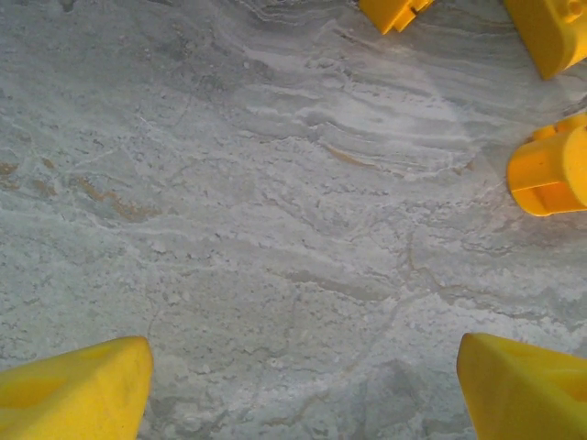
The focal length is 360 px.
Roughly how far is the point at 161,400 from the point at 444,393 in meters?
0.12

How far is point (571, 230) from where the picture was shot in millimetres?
186

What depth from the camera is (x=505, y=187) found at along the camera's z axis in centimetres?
17.9

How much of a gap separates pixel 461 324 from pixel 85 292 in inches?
6.42

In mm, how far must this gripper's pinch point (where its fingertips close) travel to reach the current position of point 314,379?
68

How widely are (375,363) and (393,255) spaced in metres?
0.05

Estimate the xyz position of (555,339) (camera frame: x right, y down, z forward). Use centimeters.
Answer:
(12.9, 6.0, 17.9)

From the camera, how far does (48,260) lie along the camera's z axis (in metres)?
0.14

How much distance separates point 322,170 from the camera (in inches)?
6.30

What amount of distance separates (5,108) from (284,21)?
11.8 cm

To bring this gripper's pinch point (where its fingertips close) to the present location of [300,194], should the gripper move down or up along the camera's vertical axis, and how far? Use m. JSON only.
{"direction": "up", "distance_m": 0.046}

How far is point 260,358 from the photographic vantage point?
0.15 meters

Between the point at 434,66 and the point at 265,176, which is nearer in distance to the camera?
the point at 265,176

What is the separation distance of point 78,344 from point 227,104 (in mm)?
112

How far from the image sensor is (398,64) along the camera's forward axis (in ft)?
0.56

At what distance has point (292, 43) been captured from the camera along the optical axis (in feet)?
0.53

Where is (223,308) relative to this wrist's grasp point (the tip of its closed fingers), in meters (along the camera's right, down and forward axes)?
(-0.032, 0.001, 0.054)

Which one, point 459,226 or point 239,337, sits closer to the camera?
point 239,337

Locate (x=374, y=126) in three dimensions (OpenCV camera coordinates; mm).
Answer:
(36, -43, 167)

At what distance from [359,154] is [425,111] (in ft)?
0.14

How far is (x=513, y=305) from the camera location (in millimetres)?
175

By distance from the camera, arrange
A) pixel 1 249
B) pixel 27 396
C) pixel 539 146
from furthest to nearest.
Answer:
pixel 539 146, pixel 1 249, pixel 27 396

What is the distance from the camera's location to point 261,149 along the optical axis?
0.15 meters

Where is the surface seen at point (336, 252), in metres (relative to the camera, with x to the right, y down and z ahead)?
(0.017, 0.014, 0.159)

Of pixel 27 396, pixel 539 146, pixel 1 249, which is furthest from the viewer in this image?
pixel 539 146

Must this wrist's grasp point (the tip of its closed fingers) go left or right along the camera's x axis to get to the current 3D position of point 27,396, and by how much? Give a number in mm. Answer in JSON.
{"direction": "left", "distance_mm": 55}

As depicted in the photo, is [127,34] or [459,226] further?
[459,226]
